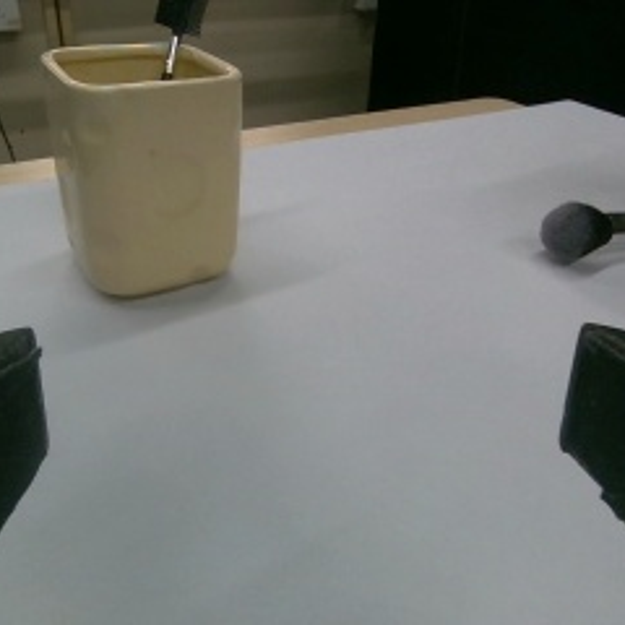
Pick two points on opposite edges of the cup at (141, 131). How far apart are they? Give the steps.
Actual span ~ 13.2 cm
Edge pixels: (141, 45), (141, 292)
Apparent span = 292 - 45 = 247 px
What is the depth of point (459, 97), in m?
1.475
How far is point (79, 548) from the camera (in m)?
0.183
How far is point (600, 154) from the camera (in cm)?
51.3
